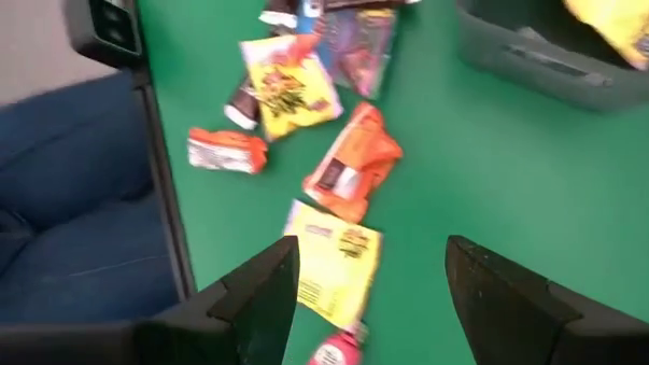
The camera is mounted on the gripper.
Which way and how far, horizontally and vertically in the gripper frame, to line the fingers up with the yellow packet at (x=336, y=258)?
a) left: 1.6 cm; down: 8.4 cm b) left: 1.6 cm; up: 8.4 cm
a

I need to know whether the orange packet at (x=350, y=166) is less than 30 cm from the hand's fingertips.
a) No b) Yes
b

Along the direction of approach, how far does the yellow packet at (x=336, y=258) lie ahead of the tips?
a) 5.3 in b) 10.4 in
a

